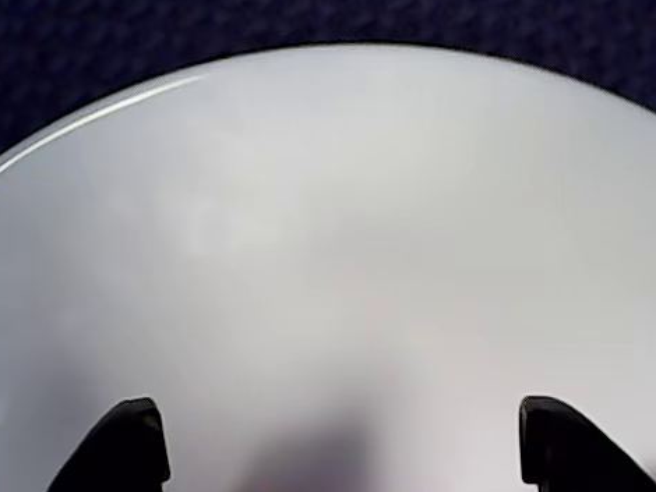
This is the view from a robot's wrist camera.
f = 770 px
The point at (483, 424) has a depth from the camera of 14.7 centimeters.
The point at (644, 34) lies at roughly 16.8 centimeters from the camera.
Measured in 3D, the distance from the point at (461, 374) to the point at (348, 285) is 2.9 centimeters.
